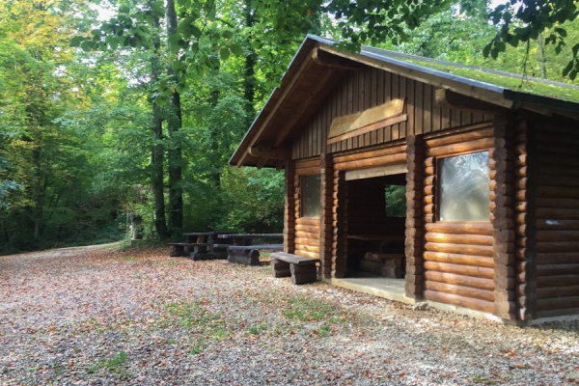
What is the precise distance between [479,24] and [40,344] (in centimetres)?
2039

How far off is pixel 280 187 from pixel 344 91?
33.7 feet

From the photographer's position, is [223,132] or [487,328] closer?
[487,328]

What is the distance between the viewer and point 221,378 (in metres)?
4.86

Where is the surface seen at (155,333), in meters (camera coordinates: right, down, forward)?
(-2.03, 2.14, 6.77)

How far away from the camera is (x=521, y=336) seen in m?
6.00

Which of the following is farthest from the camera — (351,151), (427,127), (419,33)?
(419,33)

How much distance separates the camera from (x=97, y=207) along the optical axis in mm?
31141

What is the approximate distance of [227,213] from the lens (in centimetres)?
2139

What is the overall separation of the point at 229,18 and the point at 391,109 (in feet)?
63.6

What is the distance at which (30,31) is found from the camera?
72.8 feet

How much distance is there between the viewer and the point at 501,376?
15.4 ft

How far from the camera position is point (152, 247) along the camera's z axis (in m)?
20.4

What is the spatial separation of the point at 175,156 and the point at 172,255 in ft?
16.0

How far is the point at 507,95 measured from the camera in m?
5.38

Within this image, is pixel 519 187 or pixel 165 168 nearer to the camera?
pixel 519 187

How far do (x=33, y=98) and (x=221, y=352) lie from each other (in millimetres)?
21953

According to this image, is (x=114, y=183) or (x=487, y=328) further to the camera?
(x=114, y=183)

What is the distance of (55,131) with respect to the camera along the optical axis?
23.5 meters

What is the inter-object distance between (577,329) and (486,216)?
198 cm

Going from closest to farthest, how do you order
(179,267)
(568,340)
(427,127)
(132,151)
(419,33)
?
(568,340)
(427,127)
(179,267)
(132,151)
(419,33)

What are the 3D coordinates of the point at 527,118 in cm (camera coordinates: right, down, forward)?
(342, -108, 640)

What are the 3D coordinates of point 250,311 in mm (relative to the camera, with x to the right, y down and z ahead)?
(-718, 2171, 8172)
